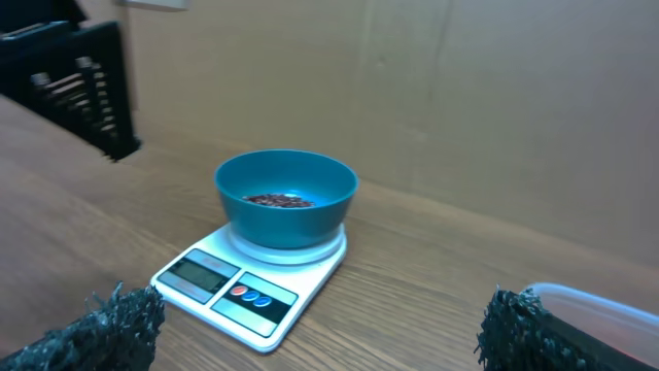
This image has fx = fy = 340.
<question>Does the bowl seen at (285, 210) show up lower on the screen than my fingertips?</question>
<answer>no</answer>
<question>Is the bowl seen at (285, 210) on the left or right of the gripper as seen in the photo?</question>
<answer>left</answer>
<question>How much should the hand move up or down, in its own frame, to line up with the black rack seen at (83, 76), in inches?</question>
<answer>2.0 inches up</answer>
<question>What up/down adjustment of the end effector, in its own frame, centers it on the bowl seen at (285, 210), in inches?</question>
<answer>3.4 inches down</answer>
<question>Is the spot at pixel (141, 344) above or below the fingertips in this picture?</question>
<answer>below</answer>
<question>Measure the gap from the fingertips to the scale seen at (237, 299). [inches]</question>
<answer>10.1 inches</answer>
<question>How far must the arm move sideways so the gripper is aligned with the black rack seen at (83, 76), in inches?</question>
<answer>5.1 inches left</answer>
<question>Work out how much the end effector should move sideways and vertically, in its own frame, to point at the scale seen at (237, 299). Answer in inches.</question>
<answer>3.5 inches left and 6.5 inches down</answer>
